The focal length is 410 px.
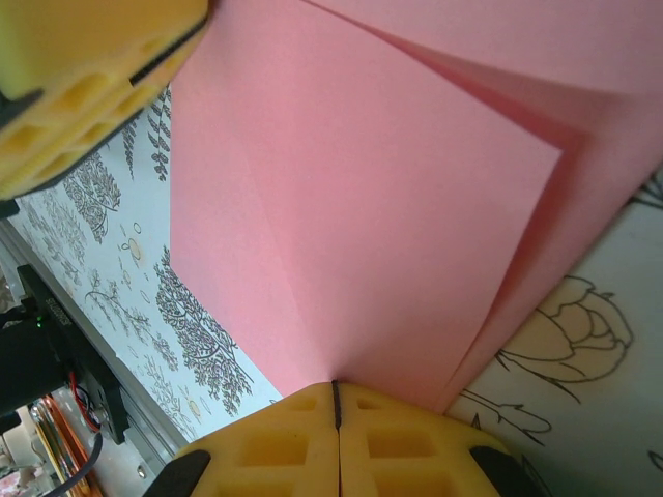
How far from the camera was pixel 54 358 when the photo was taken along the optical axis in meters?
0.312

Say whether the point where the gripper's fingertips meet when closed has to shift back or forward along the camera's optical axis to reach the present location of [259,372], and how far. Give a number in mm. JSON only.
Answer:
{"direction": "forward", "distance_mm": 26}

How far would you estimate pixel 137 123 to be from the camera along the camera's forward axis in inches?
4.74

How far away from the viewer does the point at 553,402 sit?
2.27 inches

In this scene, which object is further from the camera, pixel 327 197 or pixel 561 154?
pixel 327 197

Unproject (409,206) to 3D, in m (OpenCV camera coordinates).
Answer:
(0.012, -0.006, 0.062)

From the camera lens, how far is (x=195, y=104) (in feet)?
0.309

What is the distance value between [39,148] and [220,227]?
0.043 metres

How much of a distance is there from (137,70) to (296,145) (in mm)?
31

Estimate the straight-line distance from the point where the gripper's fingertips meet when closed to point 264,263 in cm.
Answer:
3.7

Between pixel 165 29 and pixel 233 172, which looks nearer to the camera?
pixel 165 29

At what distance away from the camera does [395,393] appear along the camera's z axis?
0.081 metres

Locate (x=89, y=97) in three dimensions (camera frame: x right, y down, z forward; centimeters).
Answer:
(-4.0, -2.4, 6.5)

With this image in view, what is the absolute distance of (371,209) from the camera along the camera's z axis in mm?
68

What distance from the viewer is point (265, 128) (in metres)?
0.079

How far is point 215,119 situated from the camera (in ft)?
0.296

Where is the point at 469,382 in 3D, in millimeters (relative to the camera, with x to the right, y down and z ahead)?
(22, 22, 67)

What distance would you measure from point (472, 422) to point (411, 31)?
2.47 inches

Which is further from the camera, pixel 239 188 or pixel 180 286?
pixel 180 286

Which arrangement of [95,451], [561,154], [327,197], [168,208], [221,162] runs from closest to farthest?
1. [561,154]
2. [327,197]
3. [221,162]
4. [168,208]
5. [95,451]

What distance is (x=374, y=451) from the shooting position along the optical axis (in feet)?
0.226

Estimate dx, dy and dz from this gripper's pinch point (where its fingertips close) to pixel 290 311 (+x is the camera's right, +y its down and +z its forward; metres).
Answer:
(-0.012, -0.021, 0.002)

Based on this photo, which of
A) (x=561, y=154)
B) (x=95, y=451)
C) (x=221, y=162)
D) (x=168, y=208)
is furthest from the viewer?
(x=95, y=451)

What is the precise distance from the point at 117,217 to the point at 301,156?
0.387 ft

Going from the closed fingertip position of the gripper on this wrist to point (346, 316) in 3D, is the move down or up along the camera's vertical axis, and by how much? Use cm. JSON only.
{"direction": "up", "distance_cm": 2.2}

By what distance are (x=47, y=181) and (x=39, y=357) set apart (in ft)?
0.935

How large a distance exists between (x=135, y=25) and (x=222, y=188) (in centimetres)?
4.5
